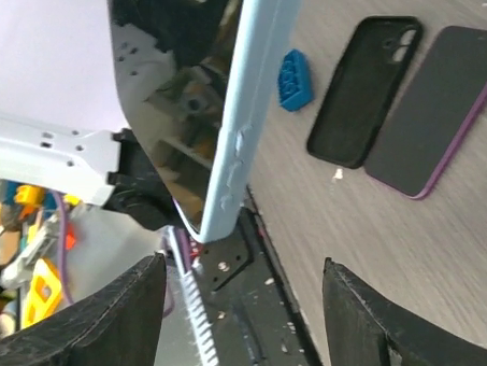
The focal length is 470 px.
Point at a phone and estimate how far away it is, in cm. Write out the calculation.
Position in the image: (468, 57)
Opposite edges: (391, 186), (484, 30)
Size in pixels = √((484 − 391)² + (186 − 30)²) = 182 px
True size ≈ 14.6 cm
Depth = focal length × true size / size in pixels = 470 × 14.6 / 182 = 37.7 cm
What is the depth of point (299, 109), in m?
0.517
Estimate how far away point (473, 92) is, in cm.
36.7
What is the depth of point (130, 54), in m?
0.145
